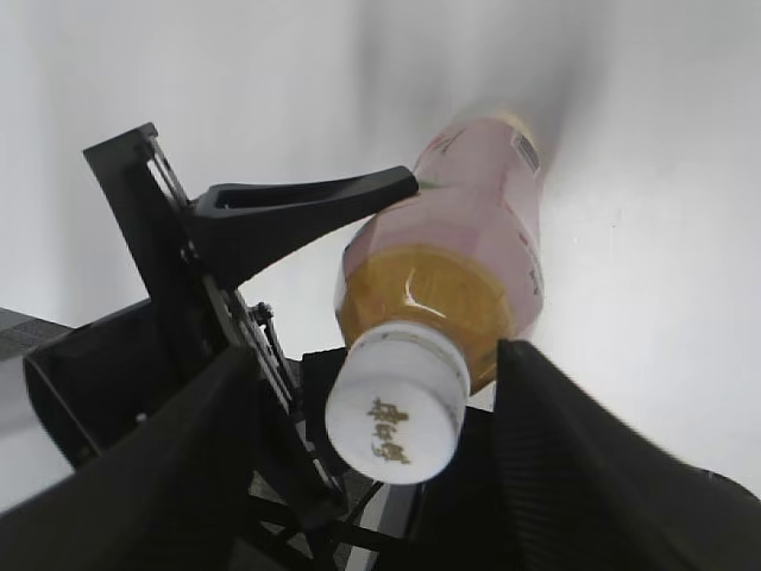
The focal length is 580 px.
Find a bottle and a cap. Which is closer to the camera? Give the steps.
Bottle: pixel (440, 276), depth ≈ 16.1 cm
Cap: pixel (395, 409), depth ≈ 12.9 cm
Compare the depths: 12.9 < 16.1
Answer: cap
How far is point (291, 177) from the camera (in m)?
0.390
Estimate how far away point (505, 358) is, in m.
0.109
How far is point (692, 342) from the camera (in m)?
0.321
